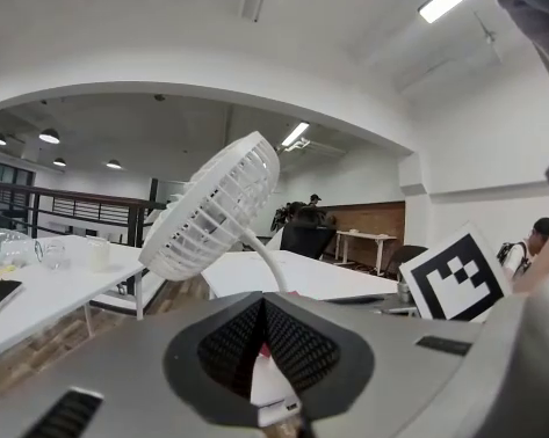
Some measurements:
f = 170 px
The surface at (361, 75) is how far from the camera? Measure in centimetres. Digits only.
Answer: 183.2
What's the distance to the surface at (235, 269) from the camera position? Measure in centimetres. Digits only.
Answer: 64.3
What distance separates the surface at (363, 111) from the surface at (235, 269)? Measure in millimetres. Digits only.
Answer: 2305
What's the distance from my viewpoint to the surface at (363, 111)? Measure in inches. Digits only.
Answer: 72.0
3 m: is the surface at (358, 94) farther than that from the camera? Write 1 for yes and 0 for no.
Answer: 0
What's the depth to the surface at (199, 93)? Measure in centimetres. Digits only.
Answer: 133.7
